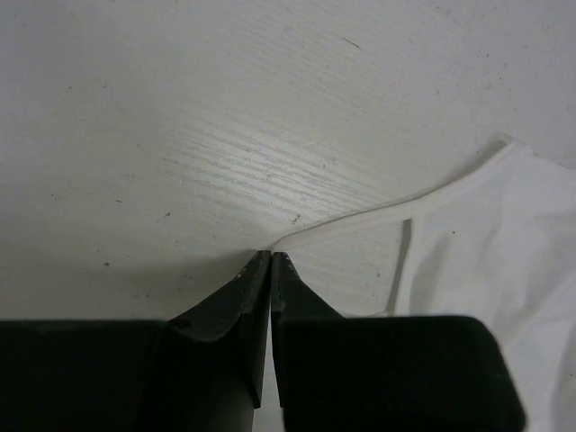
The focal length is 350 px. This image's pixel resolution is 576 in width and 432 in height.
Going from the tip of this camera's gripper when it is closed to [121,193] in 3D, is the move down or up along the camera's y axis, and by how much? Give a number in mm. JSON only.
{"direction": "up", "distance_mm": 27}

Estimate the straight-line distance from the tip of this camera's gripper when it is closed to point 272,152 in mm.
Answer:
46

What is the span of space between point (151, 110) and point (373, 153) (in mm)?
104

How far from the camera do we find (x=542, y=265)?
23.4 cm

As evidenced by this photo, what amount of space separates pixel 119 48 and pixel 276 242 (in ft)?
0.318

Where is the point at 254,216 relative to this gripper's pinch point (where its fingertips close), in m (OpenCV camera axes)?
(-0.007, -0.019, 0.002)

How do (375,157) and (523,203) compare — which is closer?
(375,157)

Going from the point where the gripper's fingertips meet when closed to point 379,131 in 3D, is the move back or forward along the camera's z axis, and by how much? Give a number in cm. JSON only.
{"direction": "forward", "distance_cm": 2.5}

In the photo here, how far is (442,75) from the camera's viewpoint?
188 mm

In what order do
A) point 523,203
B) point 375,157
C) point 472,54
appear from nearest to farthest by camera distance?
point 375,157
point 472,54
point 523,203

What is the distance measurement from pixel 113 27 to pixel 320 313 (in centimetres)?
12.3

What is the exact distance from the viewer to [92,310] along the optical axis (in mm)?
129

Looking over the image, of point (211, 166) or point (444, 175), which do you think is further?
point (444, 175)

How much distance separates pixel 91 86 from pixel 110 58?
1.2 cm

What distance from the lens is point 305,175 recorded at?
0.159m

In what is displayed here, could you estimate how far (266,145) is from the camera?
0.151 m

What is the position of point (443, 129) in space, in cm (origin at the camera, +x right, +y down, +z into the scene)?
(8.9, -5.0, 19.1)

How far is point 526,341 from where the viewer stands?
23.2 cm

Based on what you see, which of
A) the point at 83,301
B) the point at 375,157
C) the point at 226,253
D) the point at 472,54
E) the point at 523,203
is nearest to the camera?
the point at 83,301

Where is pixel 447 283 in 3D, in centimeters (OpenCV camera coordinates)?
(9.5, 3.6, 19.9)

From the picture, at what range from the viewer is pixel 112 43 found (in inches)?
4.94

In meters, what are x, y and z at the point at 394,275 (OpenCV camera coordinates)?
(0.059, 0.029, 0.184)

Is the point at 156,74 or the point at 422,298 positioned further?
the point at 422,298

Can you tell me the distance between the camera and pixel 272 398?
6.2cm

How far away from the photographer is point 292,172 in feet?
0.515

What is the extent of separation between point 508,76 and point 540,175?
68 millimetres

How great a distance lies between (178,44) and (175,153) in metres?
0.042
